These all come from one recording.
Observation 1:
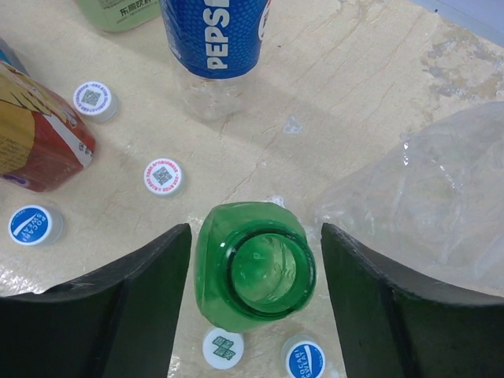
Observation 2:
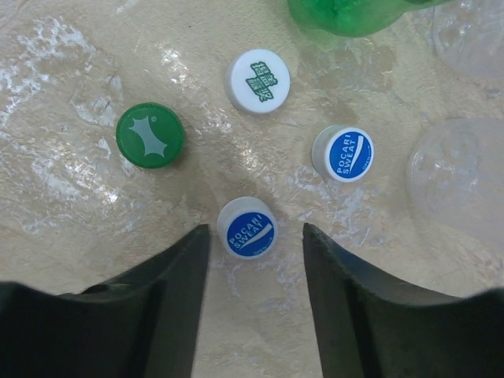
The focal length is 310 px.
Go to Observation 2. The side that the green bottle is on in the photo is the right.
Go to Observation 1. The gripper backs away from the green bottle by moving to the right.
